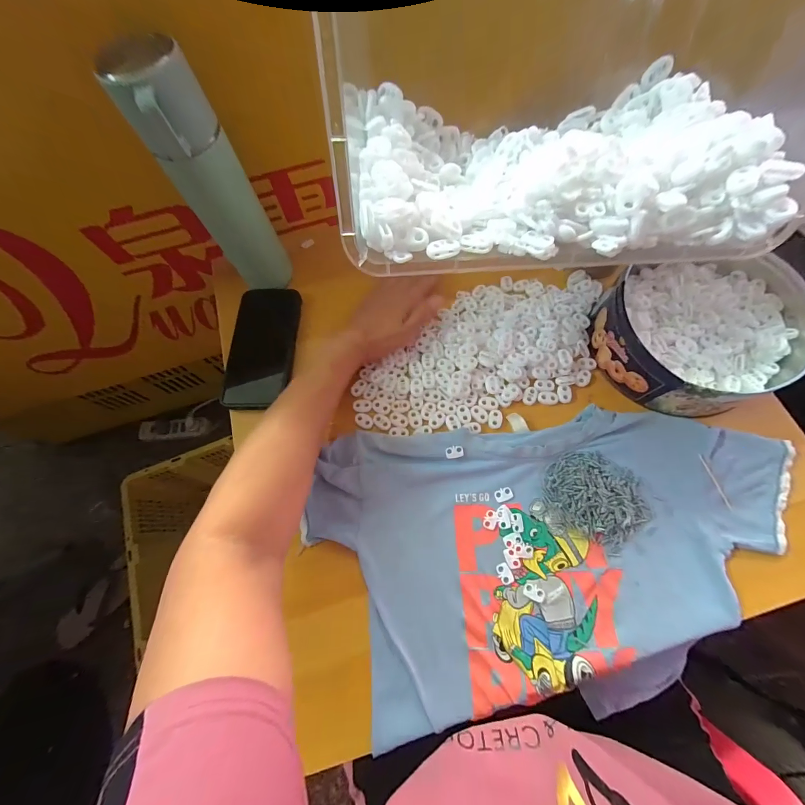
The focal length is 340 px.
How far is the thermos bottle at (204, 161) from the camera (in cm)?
35.6
